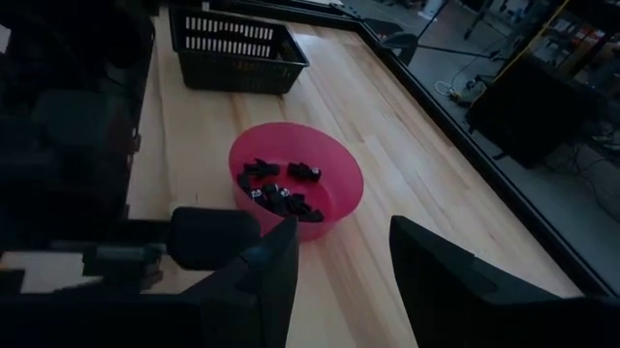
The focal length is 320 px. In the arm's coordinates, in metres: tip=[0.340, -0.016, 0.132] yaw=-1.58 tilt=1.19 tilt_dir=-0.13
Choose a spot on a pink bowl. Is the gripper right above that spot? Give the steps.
Pink bowl: pixel (295, 184)
Spot straight below the gripper: below the image
Gap right in the image ≈ 0.012 m
Gap up in the image ≈ 0.158 m
Image right, in the arm's axes = (cos(yaw), sin(yaw)) = (cos(-1.58), sin(-1.58)) = (-0.009, -1.000)
Image up, in the arm's axes = (-sin(yaw), cos(yaw)) = (1.000, -0.009)
Move = gap right × image right + gap up × image up = 0.012 × (-0.009, -1.000) + 0.158 × (1.000, -0.009) = (0.158, -0.013) m
New position = tip + move = (0.340, -0.016) + (0.158, -0.013) = (0.498, -0.029) m
Length of the move = √(0.158² + (-0.013)²) = 0.159 m
Lined up (within 0.02 m)? 0.159 ≥ 0.02, so no
